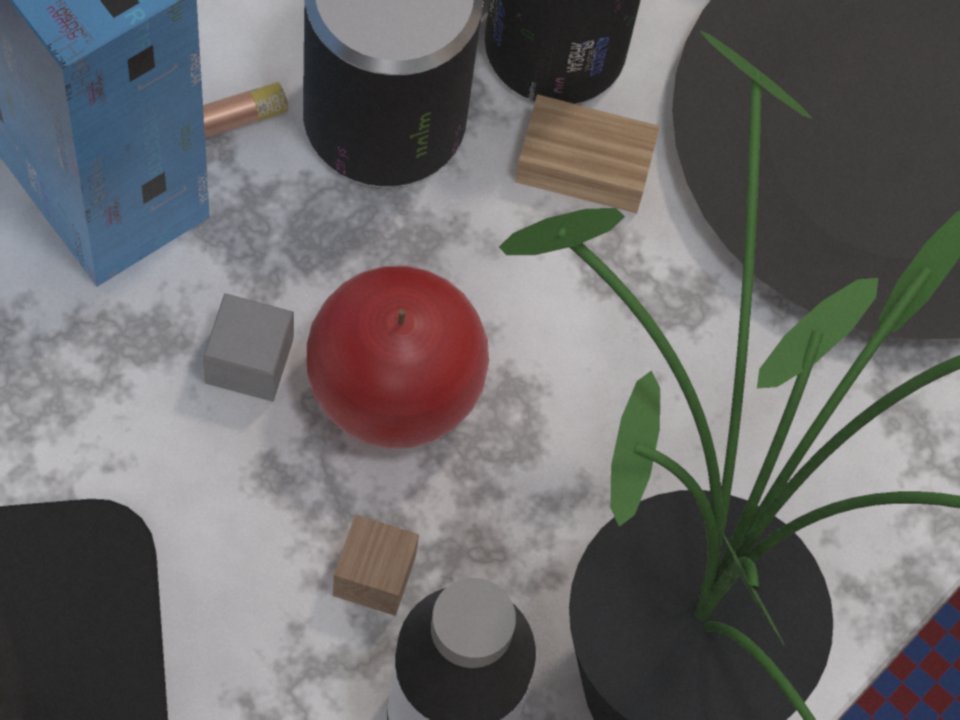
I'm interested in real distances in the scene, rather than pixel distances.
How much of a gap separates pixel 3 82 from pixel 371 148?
16.2 centimetres

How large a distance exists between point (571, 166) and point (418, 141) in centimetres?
7.2

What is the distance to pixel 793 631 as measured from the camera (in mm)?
975

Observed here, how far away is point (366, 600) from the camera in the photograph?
105.5 centimetres

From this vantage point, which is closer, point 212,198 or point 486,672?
point 486,672

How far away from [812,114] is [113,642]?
1.306 ft

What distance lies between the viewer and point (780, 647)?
97.2cm

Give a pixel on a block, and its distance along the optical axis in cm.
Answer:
(587,154), 112.9 cm

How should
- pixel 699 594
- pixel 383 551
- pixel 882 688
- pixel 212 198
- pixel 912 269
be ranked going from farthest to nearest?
pixel 882 688 → pixel 212 198 → pixel 383 551 → pixel 699 594 → pixel 912 269

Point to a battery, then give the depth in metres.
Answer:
[244, 108], 1.135 metres

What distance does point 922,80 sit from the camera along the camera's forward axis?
1.177 meters

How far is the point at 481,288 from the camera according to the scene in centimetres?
112.4

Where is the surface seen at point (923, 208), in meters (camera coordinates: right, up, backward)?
(0.200, 0.068, -1.150)

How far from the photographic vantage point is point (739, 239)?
1.124 meters

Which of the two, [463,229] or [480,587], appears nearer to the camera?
[480,587]

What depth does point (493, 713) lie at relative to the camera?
3.108ft

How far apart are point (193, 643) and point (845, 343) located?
0.315 metres

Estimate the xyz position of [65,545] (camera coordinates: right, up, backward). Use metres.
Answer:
(-0.171, -0.077, -1.053)

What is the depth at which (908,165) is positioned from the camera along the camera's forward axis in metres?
1.159
